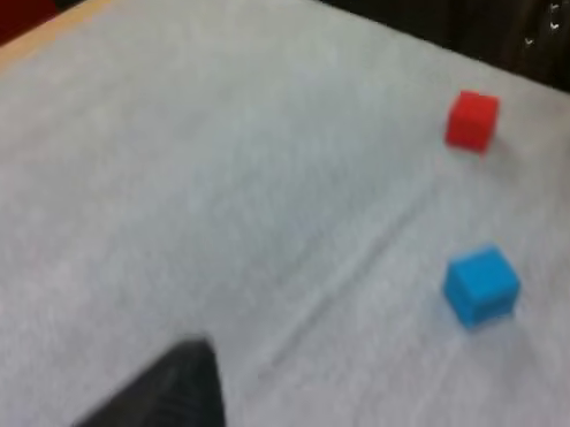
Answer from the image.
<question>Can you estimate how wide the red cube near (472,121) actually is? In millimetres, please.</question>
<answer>About 43 mm.</answer>
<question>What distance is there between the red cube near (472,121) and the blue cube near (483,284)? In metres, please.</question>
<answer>About 0.185 m.</answer>
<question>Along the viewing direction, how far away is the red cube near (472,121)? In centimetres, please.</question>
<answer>About 64.7 cm.</answer>
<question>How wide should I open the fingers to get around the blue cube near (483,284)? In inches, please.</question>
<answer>About 2.2 in.</answer>
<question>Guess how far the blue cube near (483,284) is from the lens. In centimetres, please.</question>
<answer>About 51.3 cm.</answer>
